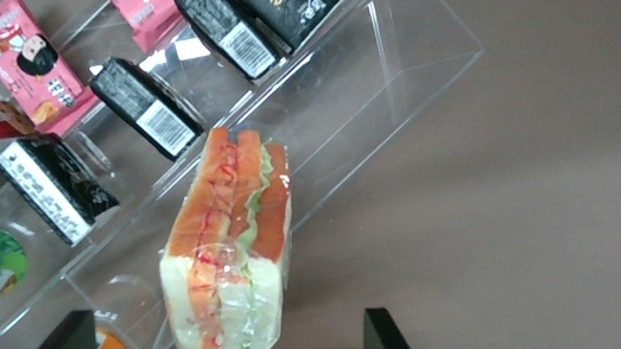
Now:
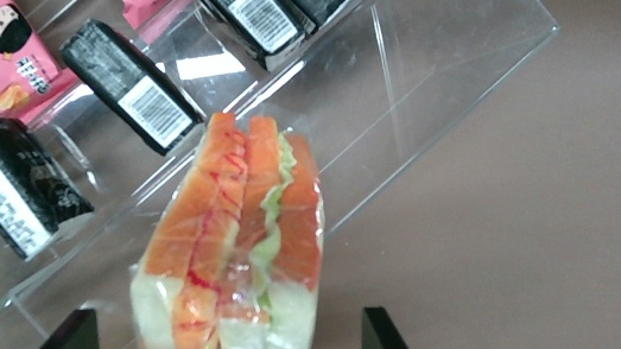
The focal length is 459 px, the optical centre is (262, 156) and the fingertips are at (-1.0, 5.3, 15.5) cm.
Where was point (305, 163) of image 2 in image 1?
[280, 169]
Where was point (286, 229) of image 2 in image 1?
[262, 222]
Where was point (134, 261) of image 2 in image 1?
[159, 246]
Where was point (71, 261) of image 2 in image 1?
[107, 246]
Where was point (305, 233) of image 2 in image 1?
[276, 224]
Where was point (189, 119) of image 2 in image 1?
[192, 132]
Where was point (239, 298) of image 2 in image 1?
[229, 269]
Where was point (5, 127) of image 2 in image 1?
[47, 142]
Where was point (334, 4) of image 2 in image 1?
[305, 31]
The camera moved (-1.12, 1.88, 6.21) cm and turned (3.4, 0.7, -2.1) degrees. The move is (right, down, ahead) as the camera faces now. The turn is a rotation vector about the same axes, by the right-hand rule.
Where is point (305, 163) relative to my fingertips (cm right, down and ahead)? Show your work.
In image 1: (280, 169)
Lens distortion: small
Without the rotation = (280, 169) rotated by (-3.4, -0.7, 2.1) degrees = (273, 197)
Shift in y = 197 - 163 = 34 px
Pixels from centre = 197 - 156 = 41 px
Depth = (focal length · move down - pixels from centre · move ahead) / shift = (459 · 1.88 - 41 · 6.21) / 34 = (862.92 - 254.61) / 34 = 608.31 / 34 = 17.9 cm
Right of the camera = (x - centre x) · depth / focal length = (305 - 262) · 17.9 / 459 = 1.7 cm
Down from the camera = (y - centre y) · depth / focal length = (163 - 156) · 17.9 / 459 = 0.3 cm
Offset = (right, down, depth) - fingertips = (1.7, 0.3, 17.9) - (-1.0, 5.3, 15.5) = (2.7, -5.0, 2.4) cm
Is that point where the fingertips would close? no
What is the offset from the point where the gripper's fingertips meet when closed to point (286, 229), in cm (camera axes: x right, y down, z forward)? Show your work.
In image 1: (262, 222)
Lens distortion: small
Without the rotation = (262, 222) rotated by (-3.4, -0.7, 2.1) degrees = (253, 250)
Shift in x = 253 - 286 = -33 px
Pixels from centre = 253 - 262 = -9 px
Depth = (focal length · move right - pixels from centre · move ahead) / shift = (459 · (-1.12) - (-9) · 6.21) / (-33) = (-514.08 - (-55.89)) / (-33) = -458.19 / (-33) = 13.9 cm
Right of the camera = (x - centre x) · depth / focal length = (286 - 262) · 13.9 / 459 = 0.7 cm
Down from the camera = (y - centre y) · depth / focal length = (229 - 156) · 13.9 / 459 = 2.2 cm
Offset = (right, down, depth) - fingertips = (0.7, 2.2, 13.9) - (-1.0, 5.3, 15.5) = (1.7, -3.1, -1.6) cm
Is that point where the fingertips would close? no
